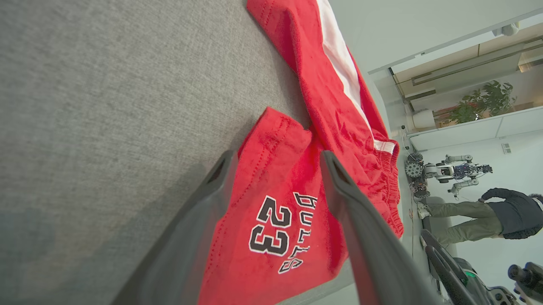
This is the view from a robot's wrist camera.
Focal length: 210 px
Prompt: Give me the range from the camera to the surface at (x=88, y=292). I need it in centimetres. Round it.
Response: 8 cm

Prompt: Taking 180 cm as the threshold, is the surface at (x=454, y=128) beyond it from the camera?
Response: yes

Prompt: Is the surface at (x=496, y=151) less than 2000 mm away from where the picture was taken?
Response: no

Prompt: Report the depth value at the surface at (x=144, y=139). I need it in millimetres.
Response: 95 mm

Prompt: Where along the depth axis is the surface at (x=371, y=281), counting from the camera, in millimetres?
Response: 55 mm

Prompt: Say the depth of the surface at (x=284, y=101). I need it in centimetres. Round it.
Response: 17 cm

